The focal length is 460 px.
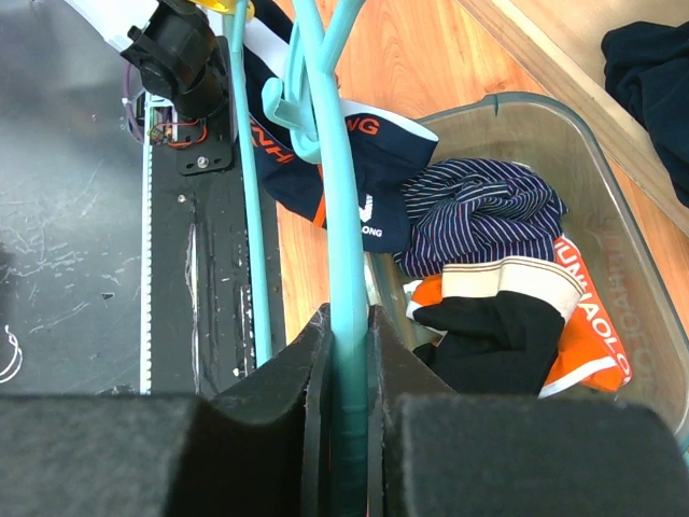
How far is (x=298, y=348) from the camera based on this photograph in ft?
0.344

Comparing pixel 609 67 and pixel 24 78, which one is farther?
pixel 24 78

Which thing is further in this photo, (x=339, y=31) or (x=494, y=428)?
(x=339, y=31)

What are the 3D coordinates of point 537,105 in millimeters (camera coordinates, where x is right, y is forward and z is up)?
(192, 446, 153)

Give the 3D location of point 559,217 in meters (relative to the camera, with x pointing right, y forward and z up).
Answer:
(0.228, 0.476, 0.044)

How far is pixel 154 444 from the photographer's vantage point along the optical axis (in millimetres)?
33

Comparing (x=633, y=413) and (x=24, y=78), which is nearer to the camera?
(x=633, y=413)

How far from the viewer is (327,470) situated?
0.278ft

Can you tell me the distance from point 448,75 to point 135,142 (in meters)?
0.408

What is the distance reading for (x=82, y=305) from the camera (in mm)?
557

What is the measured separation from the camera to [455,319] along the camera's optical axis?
16.03 inches

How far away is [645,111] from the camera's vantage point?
42.4 centimetres

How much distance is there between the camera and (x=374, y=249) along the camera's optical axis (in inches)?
17.12

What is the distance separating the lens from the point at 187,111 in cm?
56.8

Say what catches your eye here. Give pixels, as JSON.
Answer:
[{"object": "clear tub", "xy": [632, 248]}, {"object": "teal hanger", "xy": [336, 162]}]

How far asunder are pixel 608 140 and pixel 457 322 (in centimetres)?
27.9

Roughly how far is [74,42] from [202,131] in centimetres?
27.1

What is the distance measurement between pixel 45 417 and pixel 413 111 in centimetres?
57.1
